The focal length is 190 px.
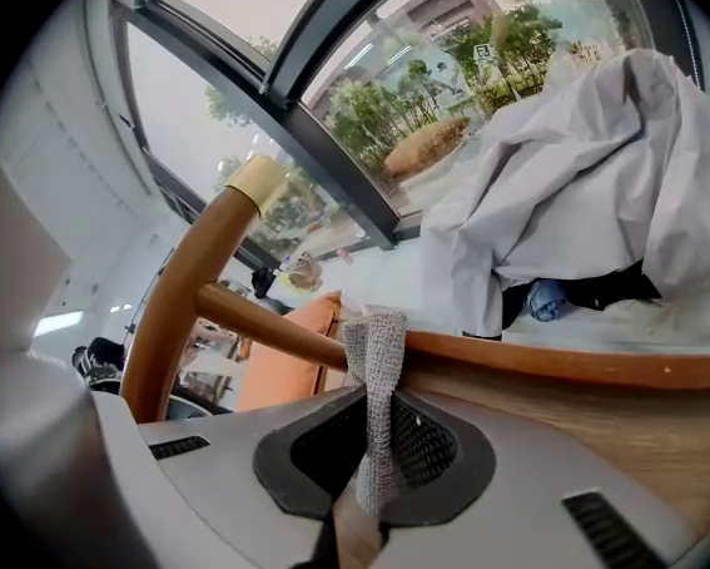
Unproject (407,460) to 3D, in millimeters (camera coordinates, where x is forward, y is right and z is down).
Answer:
(70, 24, 89)

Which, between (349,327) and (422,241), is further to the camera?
(422,241)

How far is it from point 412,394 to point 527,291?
0.313m

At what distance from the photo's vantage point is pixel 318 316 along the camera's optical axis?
0.516 meters

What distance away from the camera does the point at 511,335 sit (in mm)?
272

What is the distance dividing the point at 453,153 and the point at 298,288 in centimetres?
112.8

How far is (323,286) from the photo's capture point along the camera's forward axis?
1040 mm

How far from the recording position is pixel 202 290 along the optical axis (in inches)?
3.25

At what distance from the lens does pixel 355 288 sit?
800 mm

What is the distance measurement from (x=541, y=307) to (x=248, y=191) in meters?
0.385

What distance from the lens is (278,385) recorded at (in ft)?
1.362

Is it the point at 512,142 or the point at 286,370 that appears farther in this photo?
the point at 286,370

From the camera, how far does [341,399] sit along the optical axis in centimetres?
8.2

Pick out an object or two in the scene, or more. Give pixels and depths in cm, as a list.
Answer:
- narrow grey cloth [373,350]: 9.6 cm
- pale cap [257,182]: 9.6 cm

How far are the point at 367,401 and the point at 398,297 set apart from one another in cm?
51.3

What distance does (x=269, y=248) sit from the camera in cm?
198.3

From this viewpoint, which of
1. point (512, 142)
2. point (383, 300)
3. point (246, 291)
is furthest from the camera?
point (246, 291)

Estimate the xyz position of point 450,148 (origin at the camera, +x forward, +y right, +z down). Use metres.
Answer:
(0.859, 0.510, -0.777)
